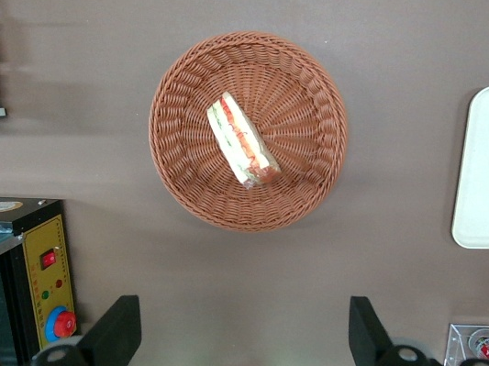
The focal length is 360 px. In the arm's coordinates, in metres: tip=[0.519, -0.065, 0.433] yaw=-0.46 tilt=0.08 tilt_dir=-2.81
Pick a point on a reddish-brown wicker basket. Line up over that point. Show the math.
Reddish-brown wicker basket: pixel (284, 91)
Spot straight below the gripper: (277, 170)
Offset right in the image ≈ 0.010 m
Offset up in the image ≈ 0.110 m
Image right, in the arm's axes = (cos(yaw), sin(yaw)) = (cos(-0.46), sin(-0.46)) = (0.896, -0.444)
Image up, in the arm's axes = (-sin(yaw), cos(yaw)) = (0.444, 0.896)
Move = offset right · image right + offset up · image up = 0.010 · (0.896, -0.444) + 0.110 · (0.444, 0.896) = (0.058, 0.094) m
Target = tip + move = (0.519, -0.065) + (0.058, 0.094) = (0.577, 0.029) m
Distance to move = √(0.058² + 0.094²) = 0.110 m
Lined up to begin with (within 0.02 m)? 0.110 ≥ 0.02, so no
